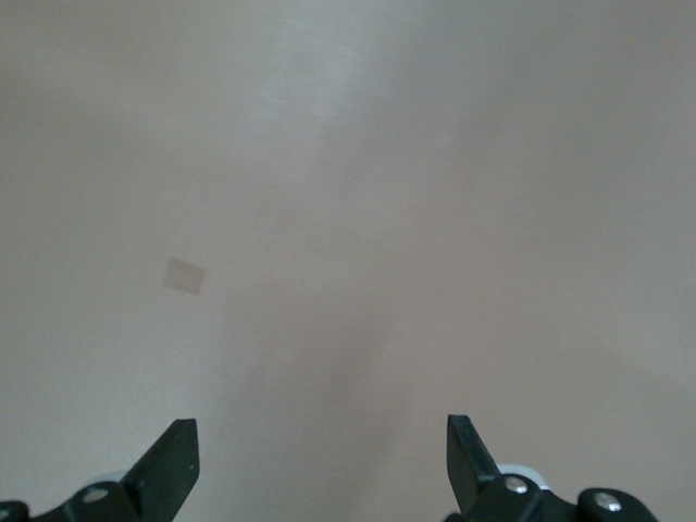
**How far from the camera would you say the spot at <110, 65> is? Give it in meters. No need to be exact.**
~0.33 meters

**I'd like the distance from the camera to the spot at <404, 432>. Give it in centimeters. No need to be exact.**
~38 centimeters

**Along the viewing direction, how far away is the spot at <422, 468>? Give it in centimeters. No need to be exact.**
~39 centimeters

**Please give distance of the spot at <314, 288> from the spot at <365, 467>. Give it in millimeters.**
~170 millimeters

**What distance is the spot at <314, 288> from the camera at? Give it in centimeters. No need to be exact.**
~36 centimeters

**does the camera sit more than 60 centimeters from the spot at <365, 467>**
no

